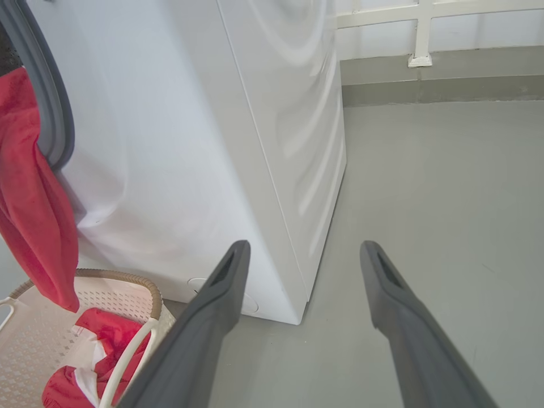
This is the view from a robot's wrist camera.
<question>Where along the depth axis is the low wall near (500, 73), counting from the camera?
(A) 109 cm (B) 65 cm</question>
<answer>(B) 65 cm</answer>
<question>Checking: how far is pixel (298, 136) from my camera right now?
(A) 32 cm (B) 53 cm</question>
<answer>(A) 32 cm</answer>
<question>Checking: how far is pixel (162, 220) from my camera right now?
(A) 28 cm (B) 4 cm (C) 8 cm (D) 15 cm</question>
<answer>(A) 28 cm</answer>
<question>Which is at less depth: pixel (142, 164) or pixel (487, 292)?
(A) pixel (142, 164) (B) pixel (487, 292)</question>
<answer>(A) pixel (142, 164)</answer>
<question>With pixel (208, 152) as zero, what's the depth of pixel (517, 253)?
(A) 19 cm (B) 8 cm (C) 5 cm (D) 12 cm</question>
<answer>(A) 19 cm</answer>
